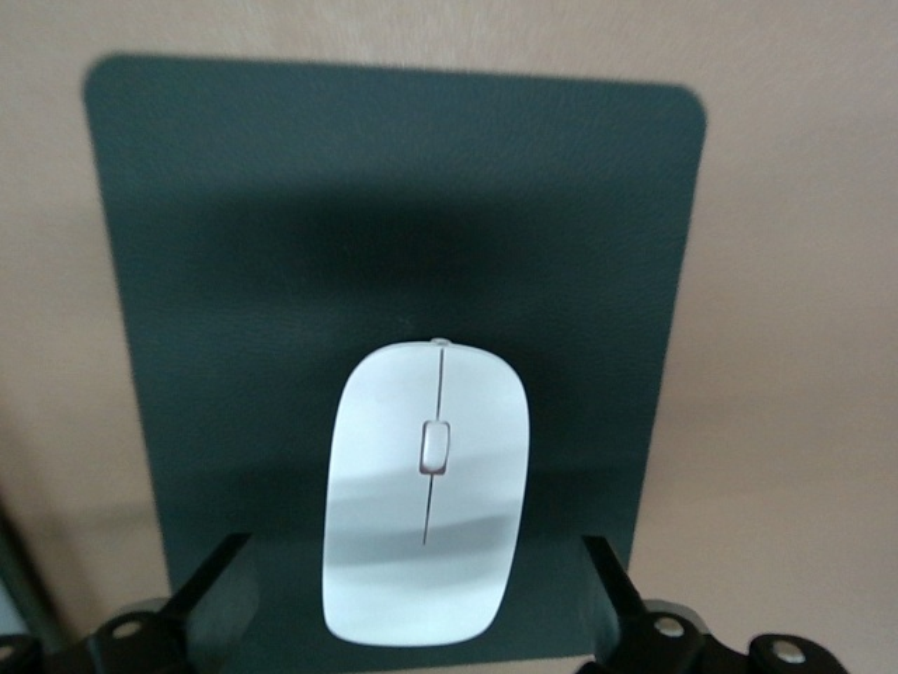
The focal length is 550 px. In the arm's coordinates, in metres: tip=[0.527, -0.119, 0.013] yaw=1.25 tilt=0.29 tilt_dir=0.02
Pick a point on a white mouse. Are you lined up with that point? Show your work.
White mouse: at (428, 492)
Where the gripper would land: (417, 519)
Error right in the image ≈ 0.004 m
Error up in the image ≈ 0.010 m
Image right, in the arm's axes = (cos(yaw), sin(yaw)) = (cos(1.25), sin(1.25)) = (0.315, 0.949)
Image up, in the arm's axes = (-sin(yaw), cos(yaw)) = (-0.949, 0.315)
Move = error right * image right + error up * image up = 0.004 * (0.315, 0.949) + 0.010 * (-0.949, 0.315) = (-0.008, 0.007) m
Goal = tip + move = (0.527, -0.119) + (-0.008, 0.007) = (0.519, -0.112) m
Distance to move = sqrt((-0.008)^2 + 0.007^2) = 0.011 m
Lined up (within 0.02 m)? 0.011 < 0.02, so yes
